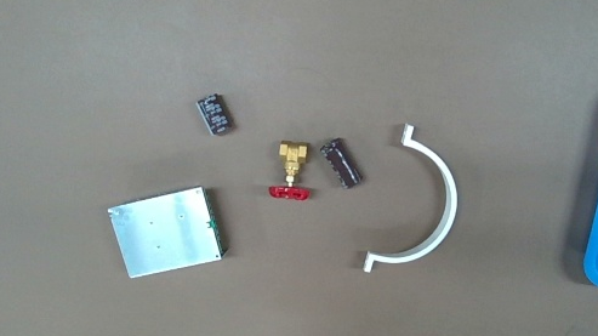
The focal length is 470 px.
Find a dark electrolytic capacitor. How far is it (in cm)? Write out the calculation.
Location: (335, 152)
Endpoints: (330, 142), (353, 186)
Apparent size = √((353 − 330)² + (186 − 142)²) = 50 px
Real size ≈ 6.3 cm
Depth = focal length × real size ÷ apparent size = 470 × 6.3 ÷ 50 = 59.2 cm
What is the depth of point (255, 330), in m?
0.667
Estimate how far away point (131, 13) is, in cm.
59.3
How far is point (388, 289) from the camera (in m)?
0.645
